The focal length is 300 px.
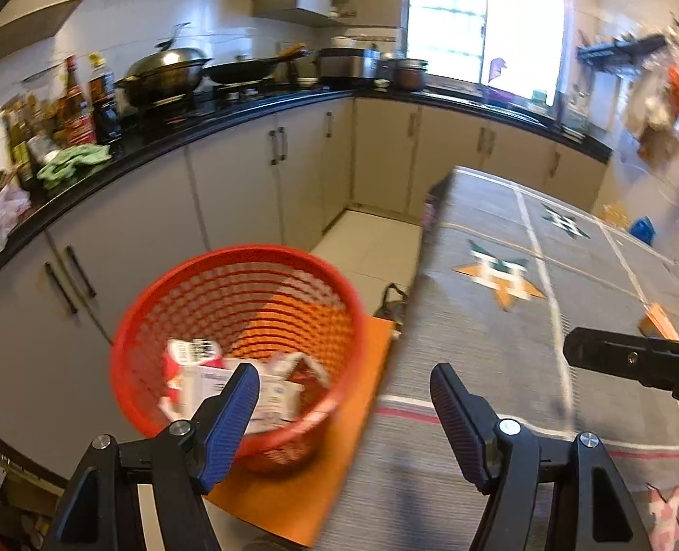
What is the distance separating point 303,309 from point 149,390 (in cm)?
16.9

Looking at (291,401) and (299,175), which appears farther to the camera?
(299,175)

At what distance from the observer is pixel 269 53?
1.372m

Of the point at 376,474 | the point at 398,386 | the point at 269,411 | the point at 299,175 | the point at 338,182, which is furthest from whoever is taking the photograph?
the point at 338,182

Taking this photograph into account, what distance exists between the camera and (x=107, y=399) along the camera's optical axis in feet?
1.696

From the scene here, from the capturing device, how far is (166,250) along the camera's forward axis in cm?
64.7

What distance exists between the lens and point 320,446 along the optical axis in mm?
292

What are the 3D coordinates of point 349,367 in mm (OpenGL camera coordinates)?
(6, -58, -180)

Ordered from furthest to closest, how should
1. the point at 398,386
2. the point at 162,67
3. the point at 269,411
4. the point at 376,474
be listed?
the point at 162,67, the point at 269,411, the point at 398,386, the point at 376,474

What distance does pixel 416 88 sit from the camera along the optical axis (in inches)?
60.61

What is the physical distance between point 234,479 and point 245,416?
0.251 meters

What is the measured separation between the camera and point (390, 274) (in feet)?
4.604

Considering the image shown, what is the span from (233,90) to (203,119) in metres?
0.509

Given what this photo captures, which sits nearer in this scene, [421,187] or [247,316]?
[247,316]

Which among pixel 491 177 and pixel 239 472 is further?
pixel 491 177

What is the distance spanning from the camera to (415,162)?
59.68 inches

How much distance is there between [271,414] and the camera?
0.776 feet

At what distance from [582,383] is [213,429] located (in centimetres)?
26.2

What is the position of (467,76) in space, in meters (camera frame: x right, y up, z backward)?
(0.872, 1.402, -1.571)

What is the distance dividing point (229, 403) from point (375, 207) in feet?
5.874

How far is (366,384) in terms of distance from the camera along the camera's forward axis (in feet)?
1.187

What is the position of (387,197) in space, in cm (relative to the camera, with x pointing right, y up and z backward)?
(28.5, 47.3, -172.1)

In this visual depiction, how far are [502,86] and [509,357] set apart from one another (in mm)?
2068
